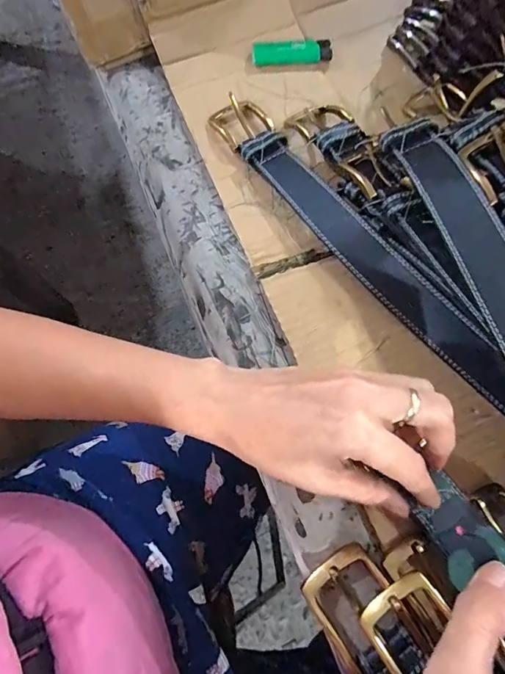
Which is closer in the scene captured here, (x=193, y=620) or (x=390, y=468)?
(x=390, y=468)

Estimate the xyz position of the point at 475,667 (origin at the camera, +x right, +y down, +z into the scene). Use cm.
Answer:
(8.7, 12.9, 16.1)

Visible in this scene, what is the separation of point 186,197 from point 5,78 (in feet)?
5.824

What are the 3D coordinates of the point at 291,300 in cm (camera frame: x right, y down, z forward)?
(3.0, -2.8, 31.8)

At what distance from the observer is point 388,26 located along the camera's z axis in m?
0.433

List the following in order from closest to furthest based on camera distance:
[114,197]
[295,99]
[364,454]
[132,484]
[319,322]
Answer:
[364,454] < [319,322] < [132,484] < [295,99] < [114,197]

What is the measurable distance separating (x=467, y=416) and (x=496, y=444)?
0.025 m

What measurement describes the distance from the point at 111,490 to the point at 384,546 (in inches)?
9.13

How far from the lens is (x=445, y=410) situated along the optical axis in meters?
0.214

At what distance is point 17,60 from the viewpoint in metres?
1.622

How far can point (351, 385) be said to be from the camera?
0.209m

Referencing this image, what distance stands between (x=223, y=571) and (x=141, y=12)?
1.799 ft

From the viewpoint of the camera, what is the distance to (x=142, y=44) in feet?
1.426

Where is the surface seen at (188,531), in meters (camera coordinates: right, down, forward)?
(-0.057, 0.171, 0.362)

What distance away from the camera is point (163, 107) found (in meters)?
0.417

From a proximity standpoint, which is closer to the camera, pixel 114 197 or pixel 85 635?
pixel 85 635

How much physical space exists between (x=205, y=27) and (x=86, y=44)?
136 millimetres

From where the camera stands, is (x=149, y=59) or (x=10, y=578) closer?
(x=10, y=578)

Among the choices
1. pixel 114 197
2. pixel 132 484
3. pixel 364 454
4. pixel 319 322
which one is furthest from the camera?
pixel 114 197

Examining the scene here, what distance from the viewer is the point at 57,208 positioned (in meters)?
1.352

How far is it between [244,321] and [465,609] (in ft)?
0.712

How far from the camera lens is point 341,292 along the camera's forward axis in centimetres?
32.5

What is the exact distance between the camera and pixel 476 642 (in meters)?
0.166
